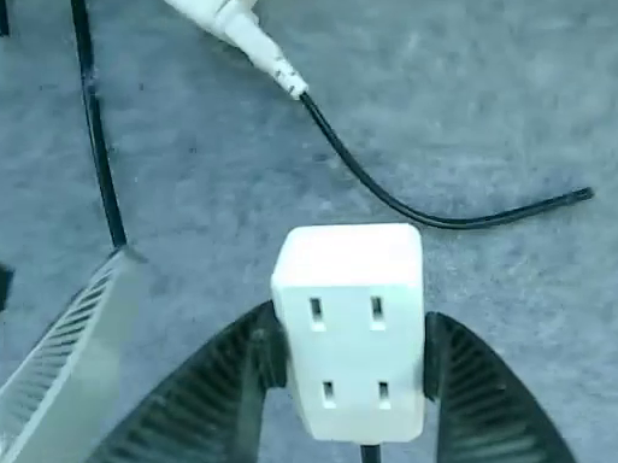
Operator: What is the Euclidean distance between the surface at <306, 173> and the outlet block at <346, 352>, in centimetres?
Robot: 10.9 cm
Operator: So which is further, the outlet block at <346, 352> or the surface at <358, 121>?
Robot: the surface at <358, 121>
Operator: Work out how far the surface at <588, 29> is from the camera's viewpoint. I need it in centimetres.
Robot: 18.6 cm
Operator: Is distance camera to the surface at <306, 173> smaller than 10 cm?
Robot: no
